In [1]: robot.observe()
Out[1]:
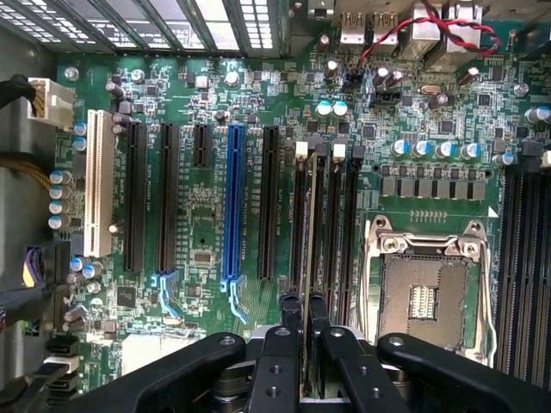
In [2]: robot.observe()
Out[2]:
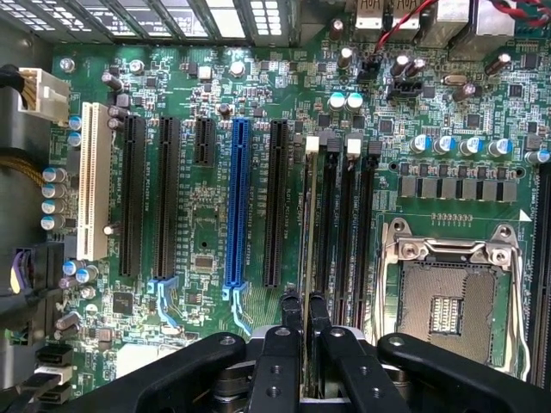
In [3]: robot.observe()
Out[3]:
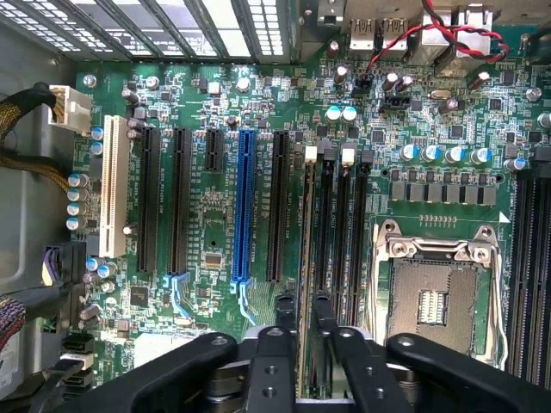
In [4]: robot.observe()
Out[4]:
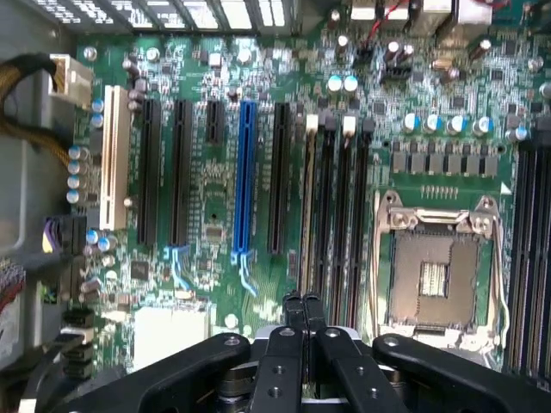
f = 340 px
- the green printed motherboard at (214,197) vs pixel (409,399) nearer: pixel (409,399)
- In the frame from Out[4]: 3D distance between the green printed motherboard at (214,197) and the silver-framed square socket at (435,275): 14.1 centimeters
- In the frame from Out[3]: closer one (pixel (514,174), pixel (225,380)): pixel (225,380)
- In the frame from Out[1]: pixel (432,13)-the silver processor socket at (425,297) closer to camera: pixel (432,13)
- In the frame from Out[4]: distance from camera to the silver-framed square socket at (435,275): 20.0 centimeters
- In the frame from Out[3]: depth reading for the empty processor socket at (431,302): 20.1 centimeters
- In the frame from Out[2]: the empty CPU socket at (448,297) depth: 18.2 centimeters
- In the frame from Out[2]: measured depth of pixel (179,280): 19.5 centimeters
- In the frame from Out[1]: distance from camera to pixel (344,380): 8.3 centimeters
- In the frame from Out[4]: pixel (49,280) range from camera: 16.3 centimeters
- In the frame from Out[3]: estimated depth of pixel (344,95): 20.4 centimeters
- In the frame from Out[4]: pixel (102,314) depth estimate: 22.0 centimeters
